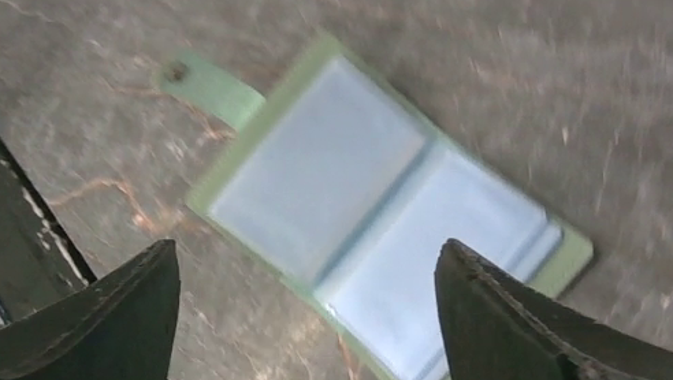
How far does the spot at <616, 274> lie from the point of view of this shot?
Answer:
24.5 centimeters
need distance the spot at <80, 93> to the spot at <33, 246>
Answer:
10.4 centimeters
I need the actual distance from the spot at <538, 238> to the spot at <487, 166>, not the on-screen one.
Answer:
4.3 centimeters
